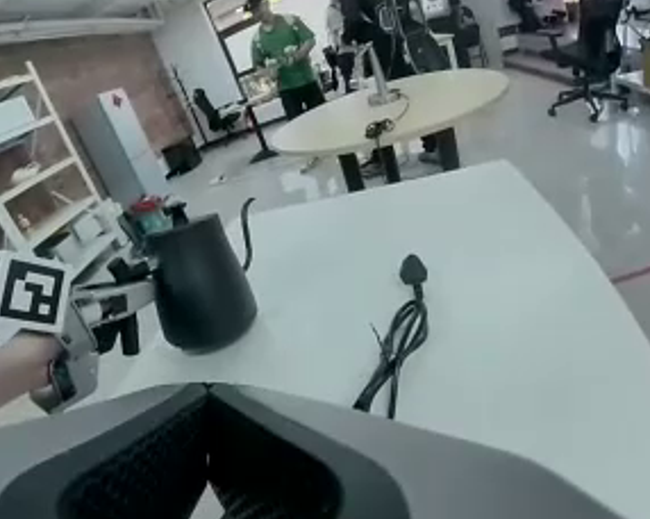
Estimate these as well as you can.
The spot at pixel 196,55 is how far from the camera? 4.7 m
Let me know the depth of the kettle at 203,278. 0.4 m
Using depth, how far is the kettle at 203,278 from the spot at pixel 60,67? 4.5 m
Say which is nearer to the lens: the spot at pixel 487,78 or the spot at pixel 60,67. The spot at pixel 487,78
